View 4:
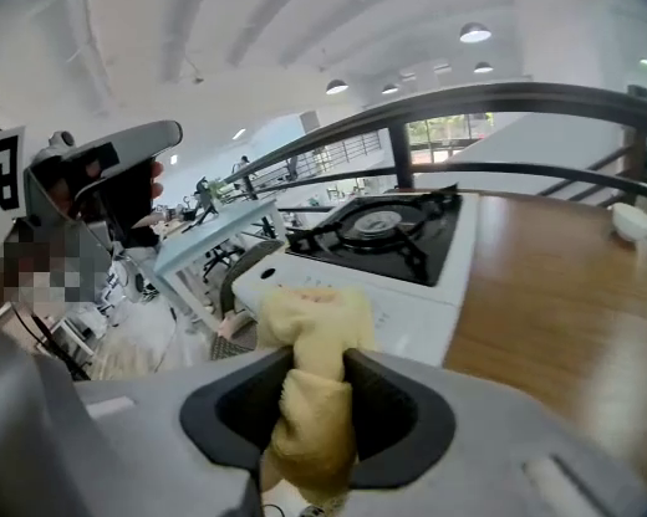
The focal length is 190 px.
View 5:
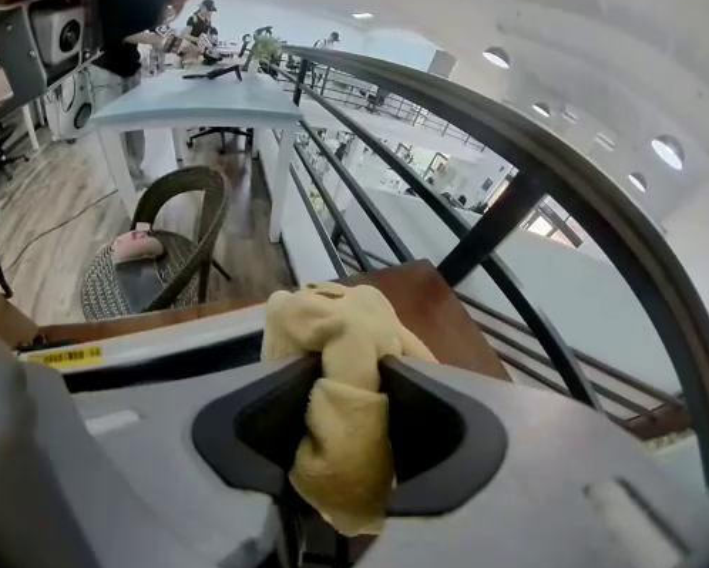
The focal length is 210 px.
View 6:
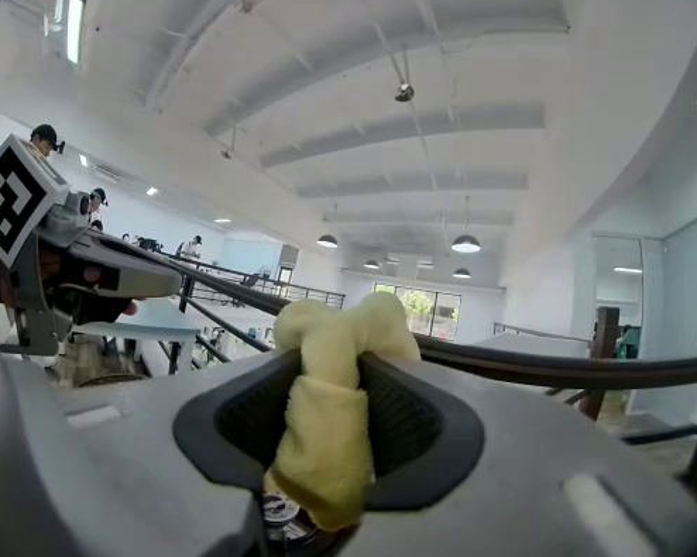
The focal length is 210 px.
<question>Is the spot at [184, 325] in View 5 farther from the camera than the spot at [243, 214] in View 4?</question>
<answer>No.</answer>
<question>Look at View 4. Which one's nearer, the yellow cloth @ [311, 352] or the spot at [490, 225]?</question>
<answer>The yellow cloth @ [311, 352].</answer>
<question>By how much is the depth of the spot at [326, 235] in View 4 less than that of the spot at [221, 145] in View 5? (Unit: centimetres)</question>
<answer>136.1 cm.</answer>
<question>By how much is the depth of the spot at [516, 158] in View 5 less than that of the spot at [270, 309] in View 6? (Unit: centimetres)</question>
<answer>62.3 cm.</answer>
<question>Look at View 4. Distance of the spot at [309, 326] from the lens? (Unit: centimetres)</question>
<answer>Approx. 9.7 cm.</answer>
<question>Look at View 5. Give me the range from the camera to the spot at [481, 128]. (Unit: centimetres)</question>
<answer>Approx. 28.8 cm.</answer>
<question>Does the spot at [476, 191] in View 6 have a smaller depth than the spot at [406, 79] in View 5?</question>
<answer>No.</answer>
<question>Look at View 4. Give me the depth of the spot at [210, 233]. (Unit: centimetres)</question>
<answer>Approx. 95.8 cm.</answer>
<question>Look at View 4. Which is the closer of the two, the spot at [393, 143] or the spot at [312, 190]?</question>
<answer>The spot at [393, 143].</answer>
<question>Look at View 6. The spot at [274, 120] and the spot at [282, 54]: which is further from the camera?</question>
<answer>The spot at [274, 120].</answer>
